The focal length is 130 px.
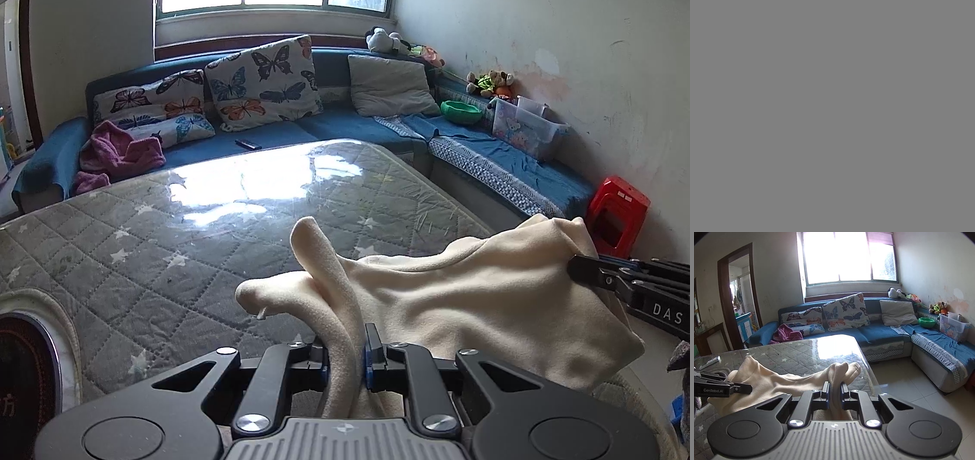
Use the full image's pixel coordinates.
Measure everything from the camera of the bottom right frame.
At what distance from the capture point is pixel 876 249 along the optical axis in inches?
81.71

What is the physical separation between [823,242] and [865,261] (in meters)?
0.999

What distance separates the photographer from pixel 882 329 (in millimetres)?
1588

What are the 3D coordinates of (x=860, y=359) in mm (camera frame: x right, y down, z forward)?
(80, 16, 403)

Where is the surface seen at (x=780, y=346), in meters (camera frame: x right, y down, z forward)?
(-0.250, -0.034, 0.563)

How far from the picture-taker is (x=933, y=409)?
0.810 meters

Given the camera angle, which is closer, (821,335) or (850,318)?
(821,335)

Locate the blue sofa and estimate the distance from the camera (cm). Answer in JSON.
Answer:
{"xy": [878, 335], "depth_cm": 142.3}

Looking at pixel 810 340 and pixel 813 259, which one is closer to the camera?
pixel 810 340

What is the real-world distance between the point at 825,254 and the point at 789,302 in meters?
1.372

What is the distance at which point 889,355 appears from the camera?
1445 mm

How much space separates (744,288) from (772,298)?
8.673 feet

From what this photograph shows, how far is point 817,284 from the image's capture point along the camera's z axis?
2.378 metres

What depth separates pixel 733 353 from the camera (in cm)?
56.9

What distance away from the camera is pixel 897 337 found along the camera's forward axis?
137.3 cm

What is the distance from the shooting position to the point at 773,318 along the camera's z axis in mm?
1930

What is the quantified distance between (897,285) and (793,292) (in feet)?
7.222

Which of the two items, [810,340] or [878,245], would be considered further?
[878,245]
